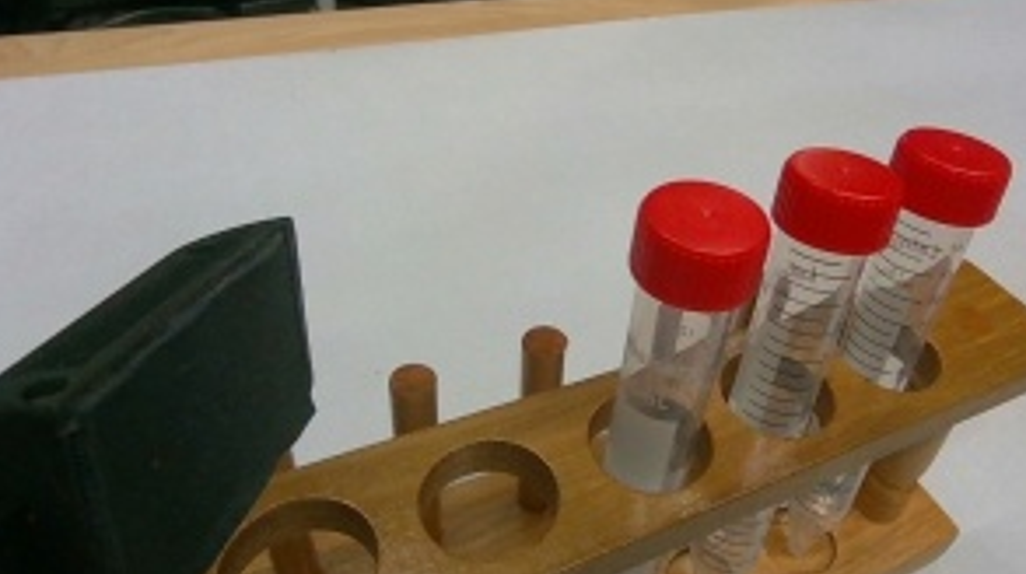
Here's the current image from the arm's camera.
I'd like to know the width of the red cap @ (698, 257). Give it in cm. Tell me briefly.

A grasp on the red cap @ (698, 257) requires a jaw opening of about 1.9 cm.

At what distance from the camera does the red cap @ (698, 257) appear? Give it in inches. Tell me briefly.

From where the picture was taken, the red cap @ (698, 257) is about 4.2 in away.

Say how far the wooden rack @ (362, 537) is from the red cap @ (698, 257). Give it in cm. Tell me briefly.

The distance of the wooden rack @ (362, 537) from the red cap @ (698, 257) is about 7.1 cm.

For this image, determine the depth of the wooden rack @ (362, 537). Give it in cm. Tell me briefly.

Looking through the camera, the wooden rack @ (362, 537) is about 12.2 cm away.

